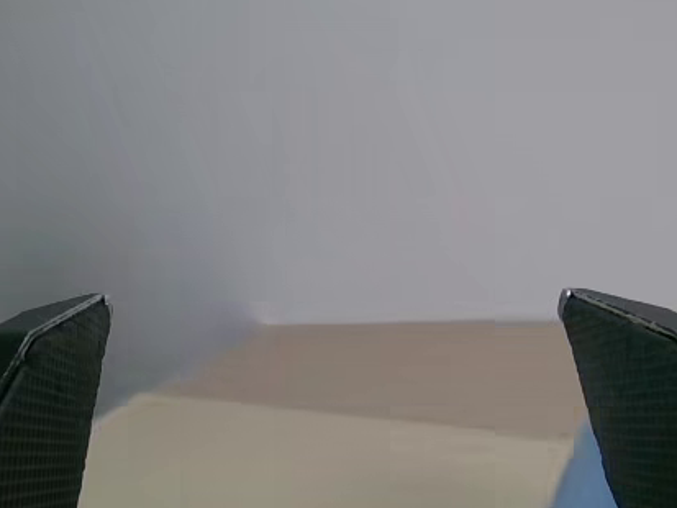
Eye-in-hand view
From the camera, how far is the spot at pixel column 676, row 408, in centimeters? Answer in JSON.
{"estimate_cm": 7.6}

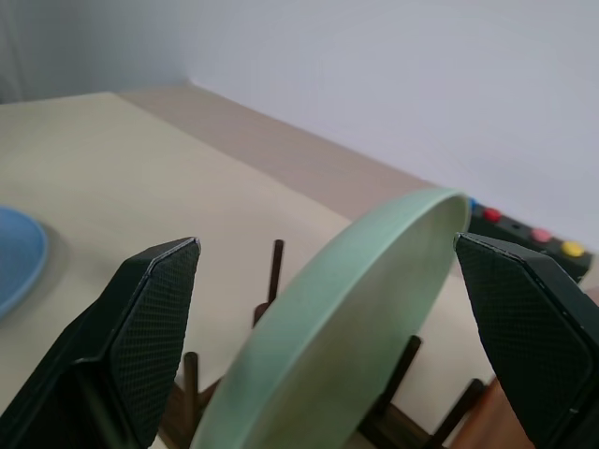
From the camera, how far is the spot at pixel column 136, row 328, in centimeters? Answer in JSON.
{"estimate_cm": 6.5}

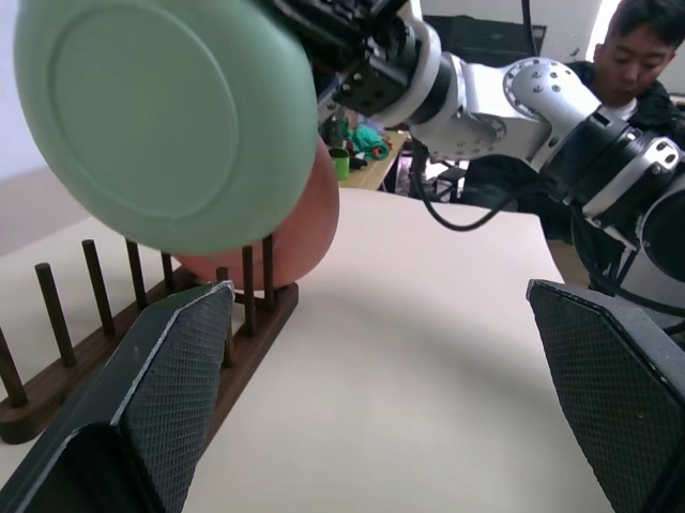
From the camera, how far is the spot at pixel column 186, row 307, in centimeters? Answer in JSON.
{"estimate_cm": 7.8}

